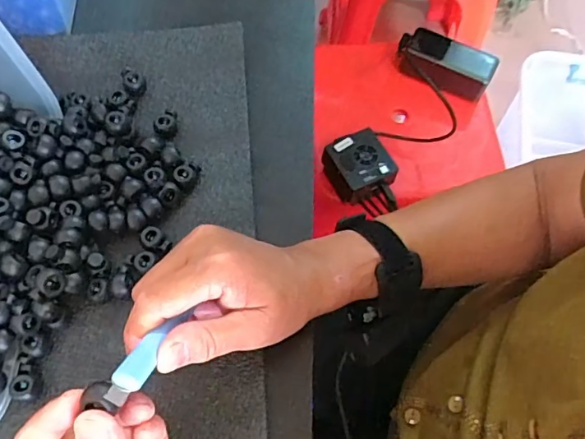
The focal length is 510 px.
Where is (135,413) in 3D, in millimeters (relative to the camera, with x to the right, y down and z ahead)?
(-75, 92, 237)

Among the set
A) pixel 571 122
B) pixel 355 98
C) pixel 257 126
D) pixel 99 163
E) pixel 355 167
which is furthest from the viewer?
pixel 571 122

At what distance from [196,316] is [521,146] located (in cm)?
122.0

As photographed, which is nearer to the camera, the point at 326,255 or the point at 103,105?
the point at 326,255

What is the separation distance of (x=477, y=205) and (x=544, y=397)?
142 mm

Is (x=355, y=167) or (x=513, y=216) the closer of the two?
(x=513, y=216)

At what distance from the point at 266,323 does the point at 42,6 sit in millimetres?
313

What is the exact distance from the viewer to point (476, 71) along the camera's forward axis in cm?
76.0

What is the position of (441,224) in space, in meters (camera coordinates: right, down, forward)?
(0.108, 0.004, 0.373)

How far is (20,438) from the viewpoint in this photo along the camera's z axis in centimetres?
23.3

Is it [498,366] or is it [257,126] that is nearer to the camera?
[498,366]

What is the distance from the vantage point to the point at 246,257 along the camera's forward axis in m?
0.286

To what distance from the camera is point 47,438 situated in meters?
0.234

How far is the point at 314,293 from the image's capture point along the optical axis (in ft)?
1.022

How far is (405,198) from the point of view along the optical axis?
0.732 meters

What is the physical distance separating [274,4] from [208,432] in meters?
0.364

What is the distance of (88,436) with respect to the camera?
8.70 inches

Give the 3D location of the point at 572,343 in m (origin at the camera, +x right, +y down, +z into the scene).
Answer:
(0.164, 0.073, 0.300)

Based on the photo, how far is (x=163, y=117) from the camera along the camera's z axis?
398mm

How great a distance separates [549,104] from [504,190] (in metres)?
0.955

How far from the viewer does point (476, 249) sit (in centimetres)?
37.3

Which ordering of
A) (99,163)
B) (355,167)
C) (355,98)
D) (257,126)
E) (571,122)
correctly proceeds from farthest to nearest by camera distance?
1. (571,122)
2. (355,98)
3. (355,167)
4. (257,126)
5. (99,163)

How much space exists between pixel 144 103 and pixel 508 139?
3.585 feet
